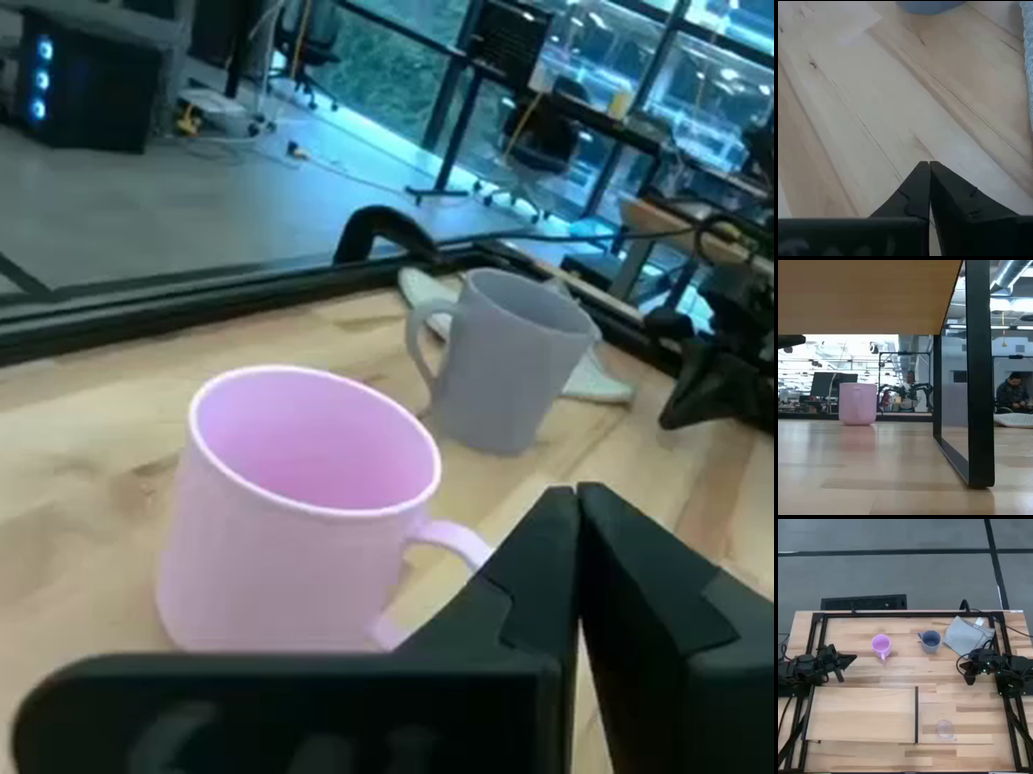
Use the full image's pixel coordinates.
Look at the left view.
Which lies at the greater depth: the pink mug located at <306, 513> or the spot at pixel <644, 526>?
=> pink mug located at <306, 513>
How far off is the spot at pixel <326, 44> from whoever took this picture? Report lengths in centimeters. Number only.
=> 499.4
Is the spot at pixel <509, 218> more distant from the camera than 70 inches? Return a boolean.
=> True
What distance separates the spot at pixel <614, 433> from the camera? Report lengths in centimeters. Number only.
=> 53.8
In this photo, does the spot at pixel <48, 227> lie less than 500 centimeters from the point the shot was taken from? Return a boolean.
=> True
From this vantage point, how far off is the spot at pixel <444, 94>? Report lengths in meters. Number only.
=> 4.533
